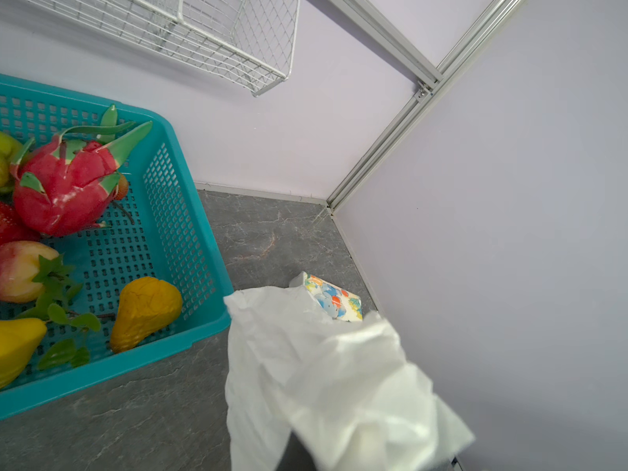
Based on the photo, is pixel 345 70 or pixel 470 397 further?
pixel 470 397

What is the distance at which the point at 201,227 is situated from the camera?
0.362 meters

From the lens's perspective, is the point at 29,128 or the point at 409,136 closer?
the point at 29,128

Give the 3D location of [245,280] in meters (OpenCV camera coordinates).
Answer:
(-0.122, 0.075, 0.479)

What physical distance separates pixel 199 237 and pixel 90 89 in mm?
244

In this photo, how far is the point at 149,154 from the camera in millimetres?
437

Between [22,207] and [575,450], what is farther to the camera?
[575,450]

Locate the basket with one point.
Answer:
(183, 228)

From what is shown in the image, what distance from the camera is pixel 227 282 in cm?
33.9

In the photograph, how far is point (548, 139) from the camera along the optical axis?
0.470 meters

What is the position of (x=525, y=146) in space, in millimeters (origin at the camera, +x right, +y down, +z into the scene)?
(405, -159, 495)

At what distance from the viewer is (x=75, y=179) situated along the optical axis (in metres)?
0.319

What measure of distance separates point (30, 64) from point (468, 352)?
829 millimetres

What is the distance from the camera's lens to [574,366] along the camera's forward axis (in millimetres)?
449

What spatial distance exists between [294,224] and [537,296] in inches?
19.87

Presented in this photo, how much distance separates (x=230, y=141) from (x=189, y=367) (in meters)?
0.375

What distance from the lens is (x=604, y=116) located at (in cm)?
42.1

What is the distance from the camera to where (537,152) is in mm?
482
